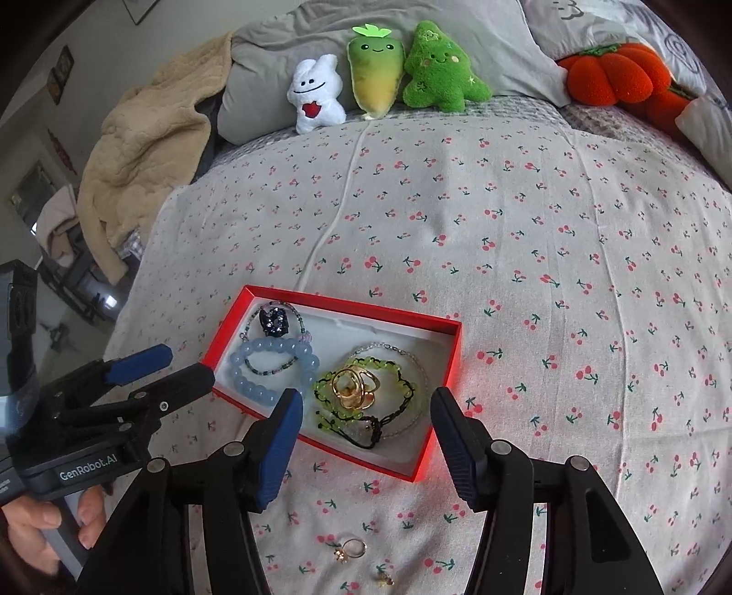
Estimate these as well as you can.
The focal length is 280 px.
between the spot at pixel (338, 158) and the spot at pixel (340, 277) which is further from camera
the spot at pixel (338, 158)
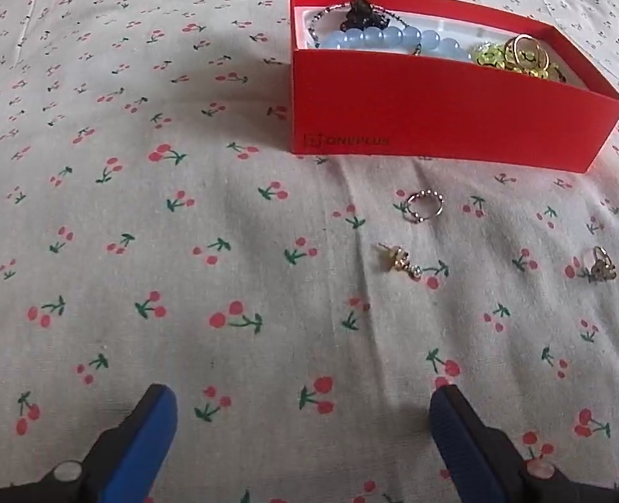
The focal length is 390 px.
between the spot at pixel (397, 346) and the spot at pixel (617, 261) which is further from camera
the spot at pixel (617, 261)
